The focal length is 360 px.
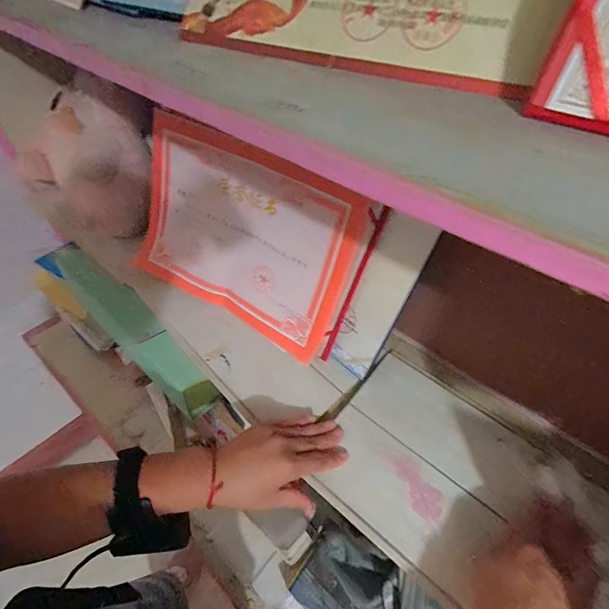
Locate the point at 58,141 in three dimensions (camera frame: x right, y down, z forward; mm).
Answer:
(-417, -276, 605)

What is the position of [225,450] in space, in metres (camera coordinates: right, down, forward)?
(-0.078, 0.144, 0.353)

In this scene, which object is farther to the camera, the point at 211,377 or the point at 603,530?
the point at 211,377

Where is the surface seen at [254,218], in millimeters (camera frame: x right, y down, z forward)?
(-65, -112, 466)

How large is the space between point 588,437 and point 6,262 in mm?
1028

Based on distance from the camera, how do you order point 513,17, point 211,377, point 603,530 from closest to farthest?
point 513,17 → point 603,530 → point 211,377

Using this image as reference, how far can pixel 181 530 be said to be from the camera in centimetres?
34.5

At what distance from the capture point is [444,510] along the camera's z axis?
1.213 ft

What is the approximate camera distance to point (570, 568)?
322mm

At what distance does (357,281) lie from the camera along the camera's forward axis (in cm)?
41.9

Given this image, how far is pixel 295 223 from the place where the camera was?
17.25 inches

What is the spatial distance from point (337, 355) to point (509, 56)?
344 mm

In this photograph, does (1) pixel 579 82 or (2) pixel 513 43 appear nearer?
(1) pixel 579 82

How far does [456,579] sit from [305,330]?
29.7 cm

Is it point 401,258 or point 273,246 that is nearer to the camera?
point 401,258

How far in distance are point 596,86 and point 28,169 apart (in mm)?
823

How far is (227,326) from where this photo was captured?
1.641 ft

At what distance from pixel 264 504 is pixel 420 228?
323 millimetres

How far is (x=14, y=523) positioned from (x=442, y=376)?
18.30 inches

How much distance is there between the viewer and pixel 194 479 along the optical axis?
1.079 feet

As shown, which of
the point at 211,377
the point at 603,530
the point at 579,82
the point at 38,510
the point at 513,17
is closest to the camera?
the point at 579,82

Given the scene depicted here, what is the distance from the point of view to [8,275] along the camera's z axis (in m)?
0.751

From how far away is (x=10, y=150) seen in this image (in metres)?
0.615
